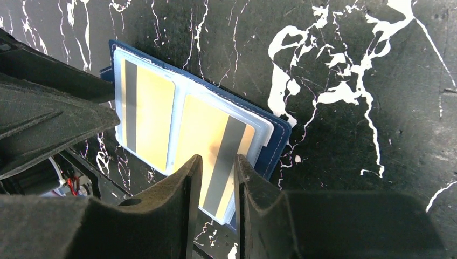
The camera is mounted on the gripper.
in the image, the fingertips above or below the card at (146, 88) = below
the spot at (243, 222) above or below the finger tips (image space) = below
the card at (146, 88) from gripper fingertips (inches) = 3.2
